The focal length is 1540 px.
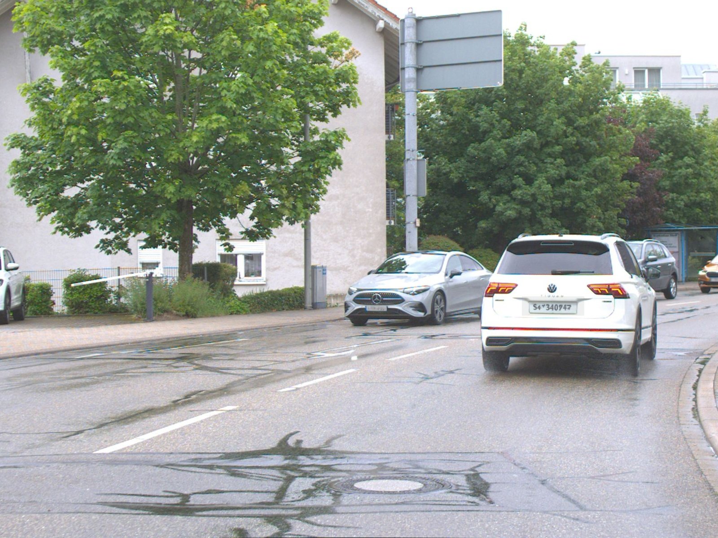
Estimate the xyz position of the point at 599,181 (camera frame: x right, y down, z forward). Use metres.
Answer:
(7.88, -2.85, 50.41)

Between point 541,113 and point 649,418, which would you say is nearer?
point 649,418

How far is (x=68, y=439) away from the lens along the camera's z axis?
11.9 m

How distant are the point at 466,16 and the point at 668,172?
2627 centimetres

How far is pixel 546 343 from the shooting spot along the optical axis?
55.8 ft

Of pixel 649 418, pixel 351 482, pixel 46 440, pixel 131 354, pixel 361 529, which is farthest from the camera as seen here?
pixel 131 354

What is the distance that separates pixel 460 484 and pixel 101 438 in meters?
3.27

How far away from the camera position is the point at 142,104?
30.9m

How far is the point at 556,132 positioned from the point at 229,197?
20839mm

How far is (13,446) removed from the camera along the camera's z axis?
11464mm

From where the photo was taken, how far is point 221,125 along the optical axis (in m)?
30.6

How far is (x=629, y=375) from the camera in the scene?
1673 cm

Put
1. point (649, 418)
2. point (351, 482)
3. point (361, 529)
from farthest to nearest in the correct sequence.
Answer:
1. point (649, 418)
2. point (351, 482)
3. point (361, 529)

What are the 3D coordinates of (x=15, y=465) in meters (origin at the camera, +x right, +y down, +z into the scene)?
(-2.33, 1.32, 10.41)

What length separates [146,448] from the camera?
11.3 metres

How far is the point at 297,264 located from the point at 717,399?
3093 centimetres

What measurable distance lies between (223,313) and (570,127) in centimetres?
2079

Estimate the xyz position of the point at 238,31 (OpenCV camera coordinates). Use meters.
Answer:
(-2.84, -5.59, 36.34)

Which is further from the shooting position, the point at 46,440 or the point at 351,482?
the point at 46,440

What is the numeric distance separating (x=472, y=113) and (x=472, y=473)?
40.3 m

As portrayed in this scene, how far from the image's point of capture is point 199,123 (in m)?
33.6

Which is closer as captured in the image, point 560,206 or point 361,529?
point 361,529

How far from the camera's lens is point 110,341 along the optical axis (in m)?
24.1
